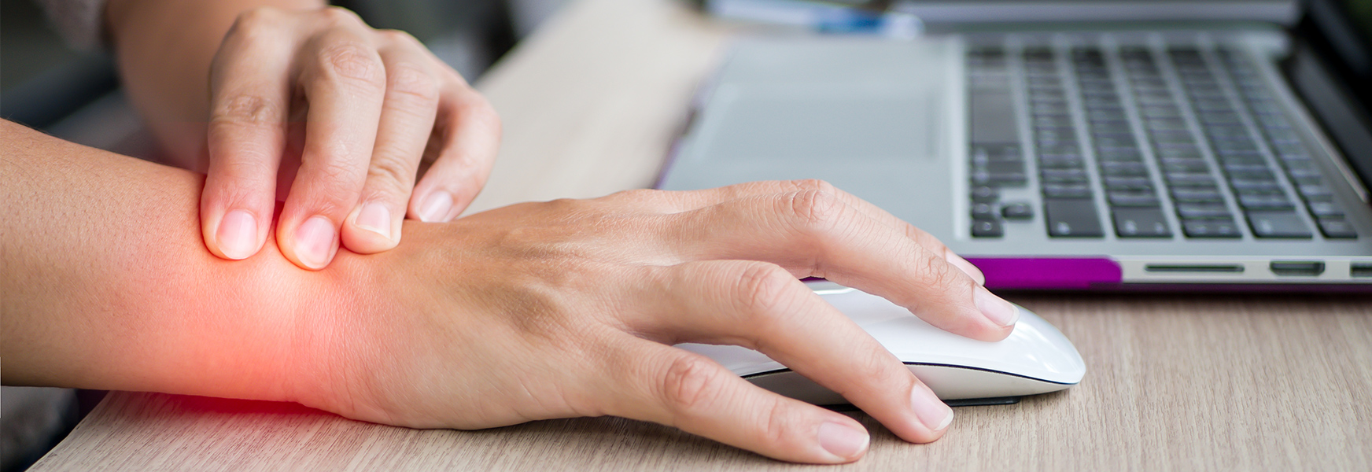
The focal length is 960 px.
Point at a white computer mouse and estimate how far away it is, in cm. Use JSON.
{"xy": [927, 355], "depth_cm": 21.6}
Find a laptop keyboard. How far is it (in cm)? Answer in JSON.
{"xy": [1139, 147], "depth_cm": 30.9}
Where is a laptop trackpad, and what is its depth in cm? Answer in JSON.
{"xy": [822, 127], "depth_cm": 35.4}
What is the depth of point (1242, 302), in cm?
26.0
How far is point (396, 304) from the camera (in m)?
0.228
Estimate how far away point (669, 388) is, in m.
0.202
